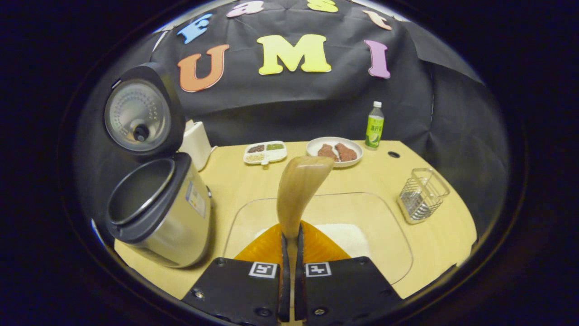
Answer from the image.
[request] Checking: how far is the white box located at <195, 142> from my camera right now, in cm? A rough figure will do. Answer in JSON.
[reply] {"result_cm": 42}
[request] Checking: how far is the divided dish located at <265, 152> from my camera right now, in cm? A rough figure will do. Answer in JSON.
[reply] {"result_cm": 54}
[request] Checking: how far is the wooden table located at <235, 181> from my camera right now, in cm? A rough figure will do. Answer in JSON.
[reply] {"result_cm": 42}
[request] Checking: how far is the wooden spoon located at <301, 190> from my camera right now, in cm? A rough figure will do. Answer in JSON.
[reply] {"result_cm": 9}
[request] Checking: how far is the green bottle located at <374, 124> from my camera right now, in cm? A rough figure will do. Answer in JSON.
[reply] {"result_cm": 47}
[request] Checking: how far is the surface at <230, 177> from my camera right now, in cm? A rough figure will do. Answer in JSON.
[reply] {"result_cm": 44}
